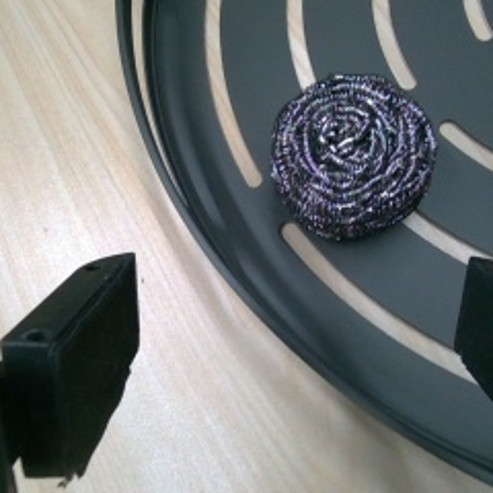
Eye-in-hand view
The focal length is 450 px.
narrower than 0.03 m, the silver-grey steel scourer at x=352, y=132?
no
